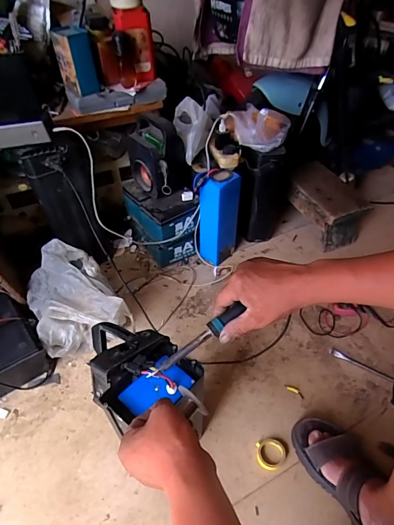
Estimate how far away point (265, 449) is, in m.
0.73
